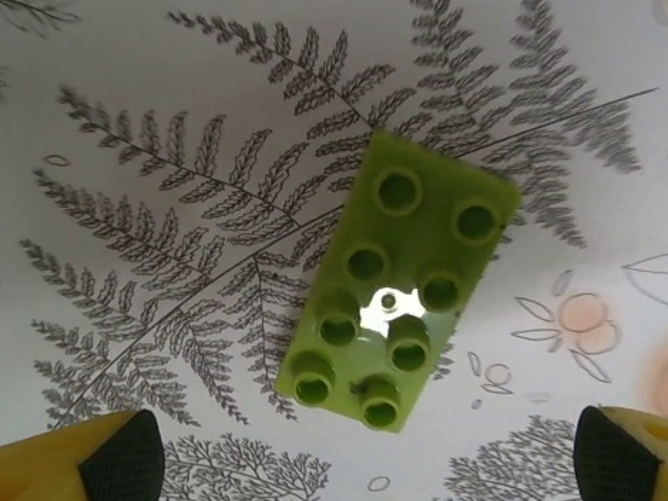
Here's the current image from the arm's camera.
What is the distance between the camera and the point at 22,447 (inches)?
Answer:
3
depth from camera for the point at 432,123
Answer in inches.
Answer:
4
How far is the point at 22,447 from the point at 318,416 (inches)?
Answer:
3
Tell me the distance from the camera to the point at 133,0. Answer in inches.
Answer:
4
